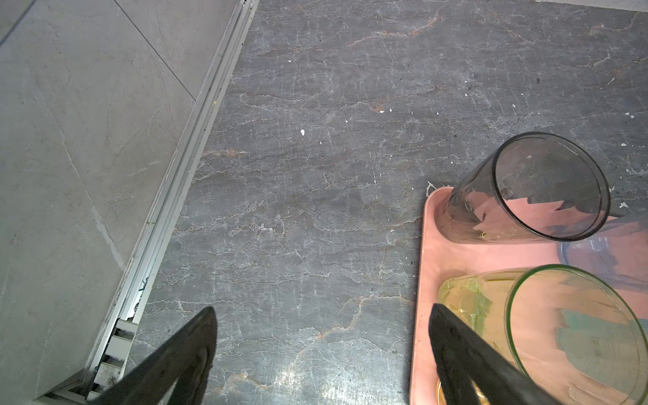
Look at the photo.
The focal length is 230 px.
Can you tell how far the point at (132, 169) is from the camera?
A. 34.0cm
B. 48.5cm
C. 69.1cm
A

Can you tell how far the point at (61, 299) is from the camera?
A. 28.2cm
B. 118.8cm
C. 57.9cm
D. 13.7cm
A

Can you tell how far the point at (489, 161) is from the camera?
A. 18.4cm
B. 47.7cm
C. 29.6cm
A

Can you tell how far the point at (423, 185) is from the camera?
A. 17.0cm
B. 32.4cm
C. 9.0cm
B

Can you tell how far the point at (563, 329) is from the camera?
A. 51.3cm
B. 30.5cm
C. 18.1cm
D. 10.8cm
C

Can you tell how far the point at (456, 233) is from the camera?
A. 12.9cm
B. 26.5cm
B

